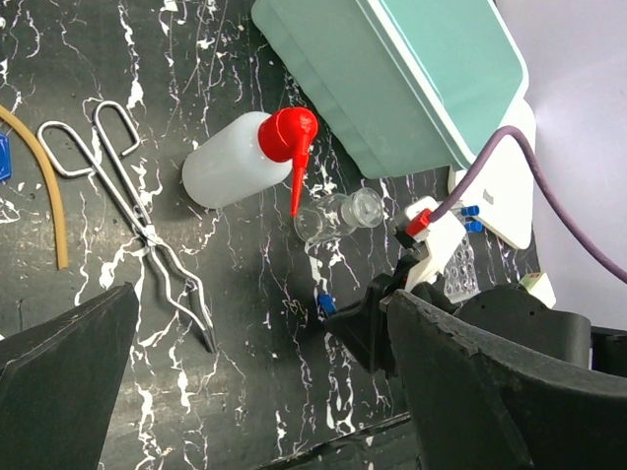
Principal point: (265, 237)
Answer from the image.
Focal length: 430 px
Relative to the camera, what is the 3D location of the thin tube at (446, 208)? Give three values in cm along the axes x right, y down, z forward.

(13.9, -2.3, 32.8)

Assuming the axes x right, y down, z forward, what is the location of the squeeze bottle in cm relative to the camera?

(-1.4, -5.7, 31.3)

